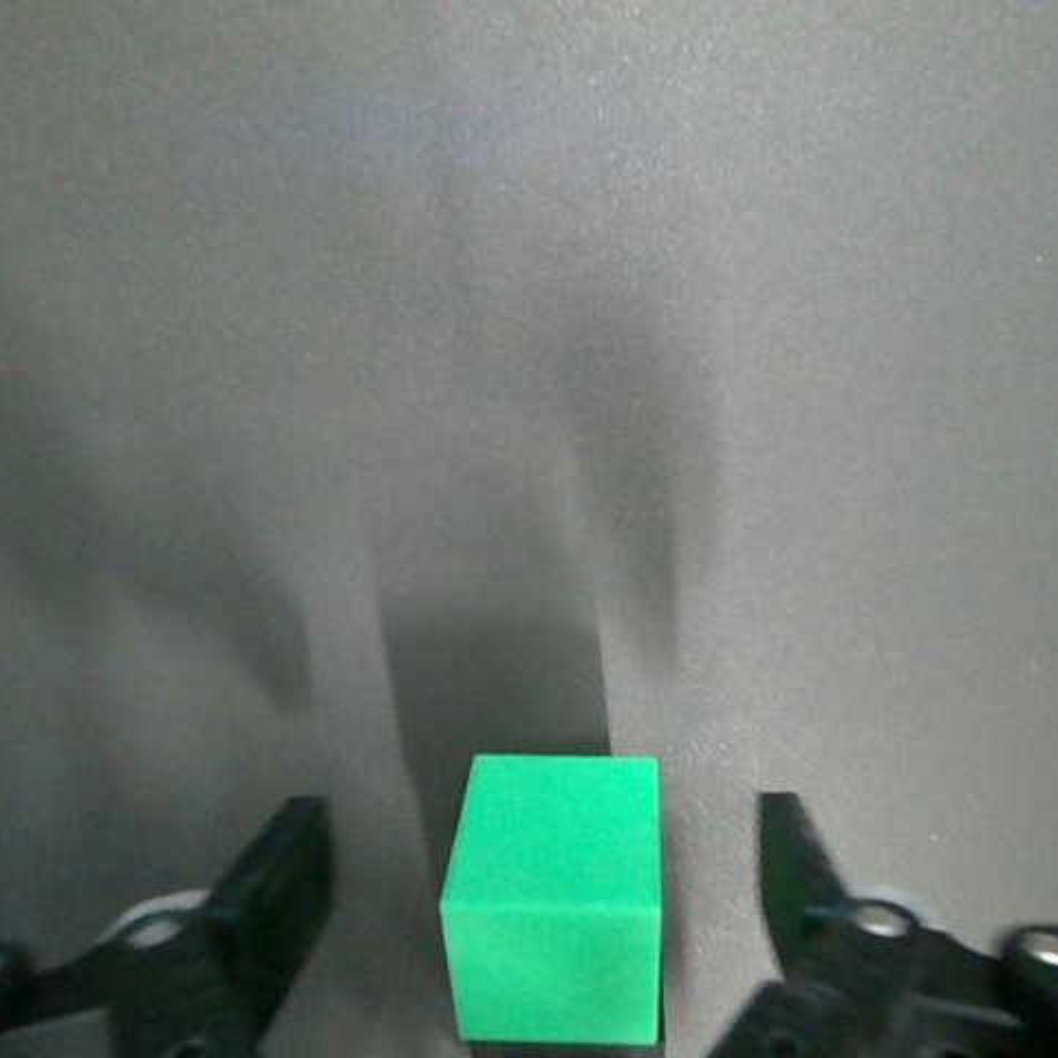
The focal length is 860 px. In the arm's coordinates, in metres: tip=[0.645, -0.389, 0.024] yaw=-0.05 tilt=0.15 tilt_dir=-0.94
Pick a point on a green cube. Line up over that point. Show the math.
Green cube: at (554, 893)
Going straight down, the gripper lands at: (546, 861)
Error right in the picture: about 0.001 m
Error up in the picture: about 0.018 m (measured in the arm's xy plane; from this camera angle, the point appears below the landing spot)
Picture right, in the arm's axes = (cos(yaw), sin(yaw)) = (cos(-0.05), sin(-0.05)) = (0.999, -0.050)
Picture up, in the arm's axes = (-sin(yaw), cos(yaw)) = (0.050, 0.999)
Move = error right * picture right + error up * picture up = 0.001 * (0.999, -0.050) + 0.018 * (0.050, 0.999) = (0.002, 0.018) m
Goal = tip + move = (0.645, -0.389) + (0.002, 0.018) = (0.647, -0.371) m
Length of the move = sqrt(0.002^2 + 0.018^2) = 0.018 m
Lined up already (within 0.02 m)? 0.018 < 0.02, so yes
